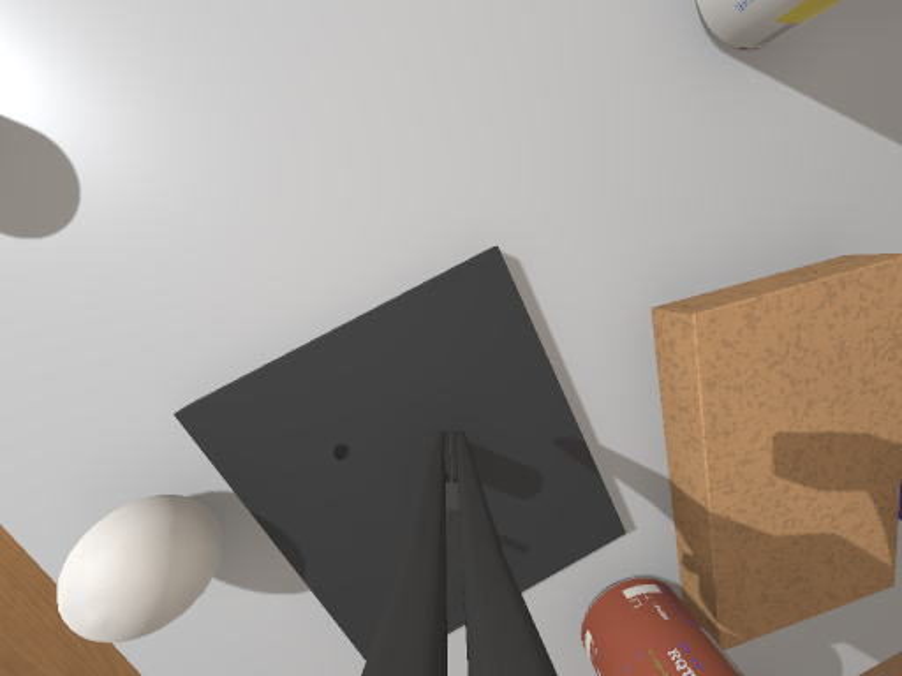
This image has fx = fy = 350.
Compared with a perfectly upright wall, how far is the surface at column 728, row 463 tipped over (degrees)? 90°
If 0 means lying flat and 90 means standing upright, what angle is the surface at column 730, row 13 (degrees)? 90°
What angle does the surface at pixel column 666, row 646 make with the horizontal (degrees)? 90°
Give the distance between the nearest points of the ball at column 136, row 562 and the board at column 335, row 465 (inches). 0.5 in
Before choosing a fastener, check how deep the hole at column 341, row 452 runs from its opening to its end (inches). 0.2 in
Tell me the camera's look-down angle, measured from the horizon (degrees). 76°
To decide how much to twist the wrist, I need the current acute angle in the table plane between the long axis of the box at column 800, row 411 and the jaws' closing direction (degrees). 78°
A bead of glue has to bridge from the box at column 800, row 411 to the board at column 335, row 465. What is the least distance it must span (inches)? 1.6 in
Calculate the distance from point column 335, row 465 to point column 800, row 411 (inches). 10.2 in
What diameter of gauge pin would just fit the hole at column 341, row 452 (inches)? 0.4 in
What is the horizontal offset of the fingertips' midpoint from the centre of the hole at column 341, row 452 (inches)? 2.3 in
